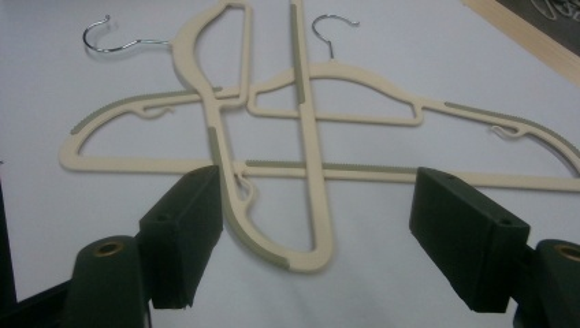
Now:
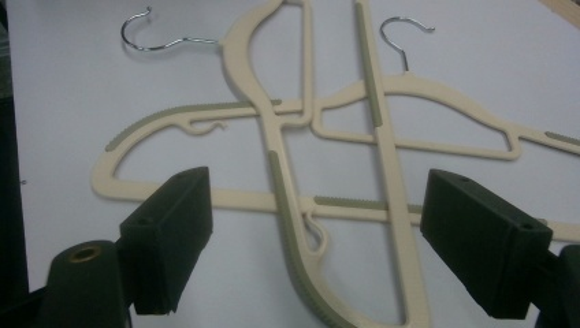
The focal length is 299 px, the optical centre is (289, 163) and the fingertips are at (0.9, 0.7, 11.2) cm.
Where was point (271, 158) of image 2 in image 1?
[210, 133]
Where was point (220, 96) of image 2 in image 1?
[170, 86]
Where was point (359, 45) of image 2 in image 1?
[292, 39]
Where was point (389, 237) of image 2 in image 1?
[306, 188]
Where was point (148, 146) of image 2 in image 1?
[108, 129]
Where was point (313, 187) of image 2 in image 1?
[246, 154]
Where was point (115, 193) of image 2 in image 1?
[81, 167]
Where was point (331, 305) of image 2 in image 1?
[254, 239]
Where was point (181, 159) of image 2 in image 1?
[136, 138]
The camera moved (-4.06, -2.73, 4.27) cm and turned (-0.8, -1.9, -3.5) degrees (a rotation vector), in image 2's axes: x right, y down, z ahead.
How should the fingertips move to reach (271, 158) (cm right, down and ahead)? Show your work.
Match in image 1: (210, 133)
Lens distortion: small
With the camera's turn undone = (210, 133) rotated by (0.8, 1.9, 3.5) degrees = (222, 125)
Disparity in x = 222 - 271 = -49 px
Pixels from centre = 222 - 289 = -67 px
Depth = (focal length * move right - pixels from centre * move ahead) / disparity = (299 * (-4.06) - (-67) * 4.27) / (-49) = (-1213.94 - (-286.09)) / (-49) = -927.85 / (-49) = 18.9 cm
Right of the camera = (x - centre x) * depth / focal length = (271 - 289) * 18.9 / 299 = -1.1 cm
Down from the camera = (y - centre y) * depth / focal length = (158 - 163) * 18.9 / 299 = -0.3 cm
From the fingertips = (right, down, depth) - fingertips = (-1.1, -0.3, 18.9) - (0.9, 0.7, 11.2) = (-2.0, -1.0, 7.7) cm
Between the fingers? no
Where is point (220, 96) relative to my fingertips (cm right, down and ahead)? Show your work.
Match in image 1: (170, 86)
Lens distortion: small
With the camera's turn undone = (170, 86) rotated by (0.8, 1.9, 3.5) degrees = (186, 76)
Disparity in x = 186 - 220 = -34 px
Pixels from centre = 186 - 289 = -103 px
Depth = (focal length * move right - pixels from centre * move ahead) / disparity = (299 * (-4.06) - (-103) * 4.27) / (-34) = (-1213.94 - (-439.81)) / (-34) = -774.13 / (-34) = 22.8 cm
Right of the camera = (x - centre x) * depth / focal length = (220 - 289) * 22.8 / 299 = -5.3 cm
Down from the camera = (y - centre y) * depth / focal length = (96 - 163) * 22.8 / 299 = -5.1 cm
From the fingertips = (right, down, depth) - fingertips = (-5.3, -5.1, 22.8) - (0.9, 0.7, 11.2) = (-6.2, -5.8, 11.6) cm
Between the fingers? no
